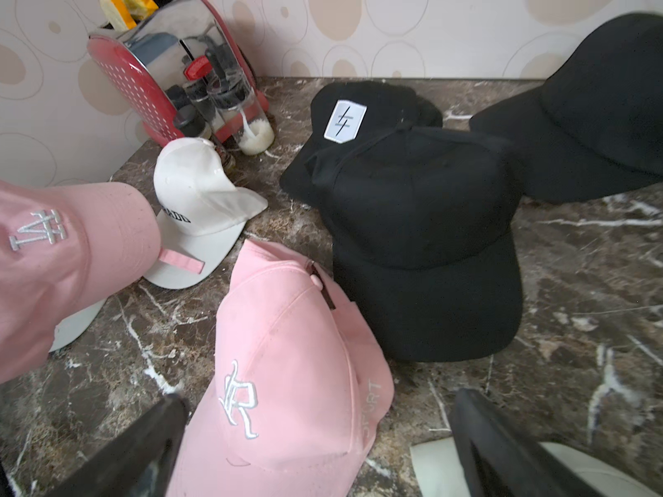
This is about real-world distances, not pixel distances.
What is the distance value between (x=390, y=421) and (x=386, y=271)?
0.121 m

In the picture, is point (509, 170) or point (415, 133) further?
point (415, 133)

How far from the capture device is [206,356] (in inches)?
12.15

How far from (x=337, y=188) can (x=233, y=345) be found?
0.506 feet

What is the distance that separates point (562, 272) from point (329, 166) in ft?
0.767

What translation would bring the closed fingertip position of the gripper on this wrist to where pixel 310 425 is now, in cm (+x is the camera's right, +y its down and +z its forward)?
(-1.1, 5.8, 8.6)

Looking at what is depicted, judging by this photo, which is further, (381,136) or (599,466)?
(381,136)

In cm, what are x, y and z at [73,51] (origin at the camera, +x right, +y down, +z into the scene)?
(-51.9, -36.9, 53.6)

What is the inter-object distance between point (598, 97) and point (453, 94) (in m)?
0.180

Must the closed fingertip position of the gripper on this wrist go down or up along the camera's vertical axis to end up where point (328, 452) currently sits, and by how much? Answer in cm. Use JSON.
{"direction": "down", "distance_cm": 7.5}

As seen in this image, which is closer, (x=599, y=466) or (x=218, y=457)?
(x=599, y=466)

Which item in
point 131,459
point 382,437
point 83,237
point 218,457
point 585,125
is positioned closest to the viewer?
point 131,459

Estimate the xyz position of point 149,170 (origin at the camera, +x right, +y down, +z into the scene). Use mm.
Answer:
(-373, -148, 555)

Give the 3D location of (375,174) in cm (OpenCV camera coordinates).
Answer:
(3.8, -6.0, 24.5)

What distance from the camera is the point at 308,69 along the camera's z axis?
1.965ft

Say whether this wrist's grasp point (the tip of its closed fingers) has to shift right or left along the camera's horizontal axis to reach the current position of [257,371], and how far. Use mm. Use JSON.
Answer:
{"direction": "left", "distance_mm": 48}

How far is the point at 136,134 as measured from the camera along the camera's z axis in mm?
668

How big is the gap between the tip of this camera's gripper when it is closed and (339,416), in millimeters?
103

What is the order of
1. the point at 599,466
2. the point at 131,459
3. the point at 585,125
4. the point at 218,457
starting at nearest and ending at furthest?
the point at 131,459 → the point at 599,466 → the point at 218,457 → the point at 585,125

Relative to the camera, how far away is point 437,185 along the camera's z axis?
0.230m

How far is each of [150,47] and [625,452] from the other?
633 millimetres

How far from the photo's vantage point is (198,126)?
401mm

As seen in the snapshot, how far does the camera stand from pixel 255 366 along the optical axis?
0.633 ft

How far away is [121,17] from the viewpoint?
0.401m

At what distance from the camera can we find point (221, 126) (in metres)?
0.480

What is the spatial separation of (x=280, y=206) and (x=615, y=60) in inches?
15.19

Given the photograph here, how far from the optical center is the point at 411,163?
0.244 metres
